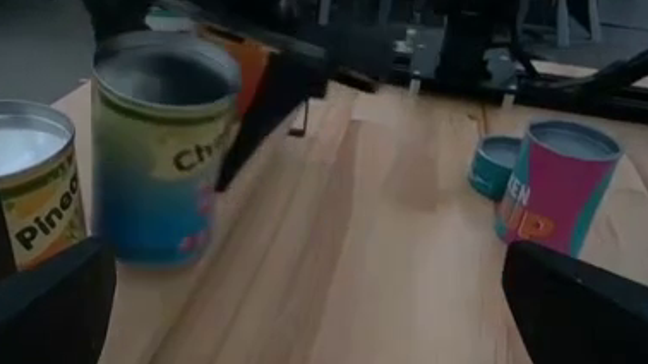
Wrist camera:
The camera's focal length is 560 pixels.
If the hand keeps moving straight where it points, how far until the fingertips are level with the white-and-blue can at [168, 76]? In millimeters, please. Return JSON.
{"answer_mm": 149}
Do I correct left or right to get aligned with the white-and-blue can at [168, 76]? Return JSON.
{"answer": "left"}
